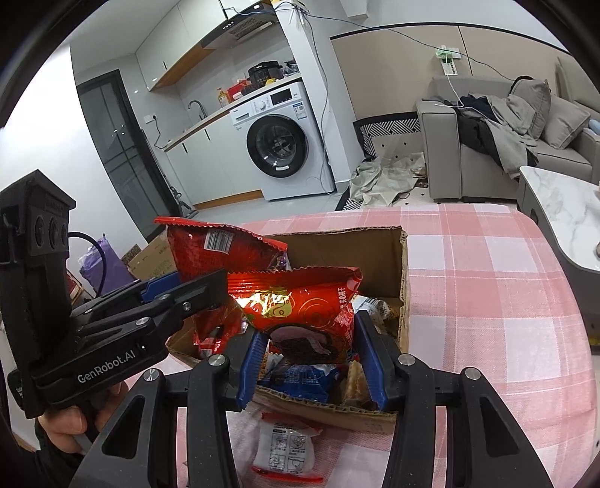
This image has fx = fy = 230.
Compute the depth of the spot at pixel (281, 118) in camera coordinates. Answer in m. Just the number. 1.539
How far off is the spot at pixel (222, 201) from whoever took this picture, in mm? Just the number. 2582
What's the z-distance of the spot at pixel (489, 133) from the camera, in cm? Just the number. 90.9
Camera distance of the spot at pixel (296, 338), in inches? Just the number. 4.0
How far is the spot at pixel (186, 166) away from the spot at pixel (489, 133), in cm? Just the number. 298.3
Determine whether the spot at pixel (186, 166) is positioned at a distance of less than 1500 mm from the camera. No.
